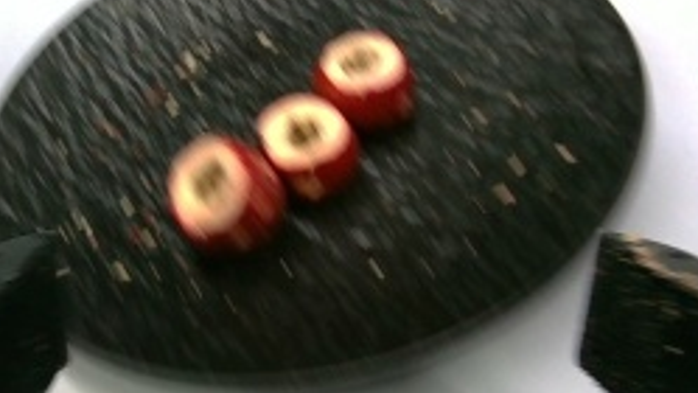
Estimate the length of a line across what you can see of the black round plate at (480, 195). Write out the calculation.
Actual size ≈ 17.9 cm
Opposite edges: (61, 233), (630, 34)
Size in the image = √((630 - 61)² + (233 - 34)²) = 603 px
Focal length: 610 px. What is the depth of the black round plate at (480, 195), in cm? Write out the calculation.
Depth = focal length · actual size / size in the image = 610 · 17.9 / 603 = 18.1 cm
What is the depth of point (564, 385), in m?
0.145
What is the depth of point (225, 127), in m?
0.209
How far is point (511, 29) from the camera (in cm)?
19.7
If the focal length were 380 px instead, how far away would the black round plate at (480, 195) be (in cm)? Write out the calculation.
Depth = focal length · actual size / size in the image = 380 · 17.9 / 603 = 11.3 cm
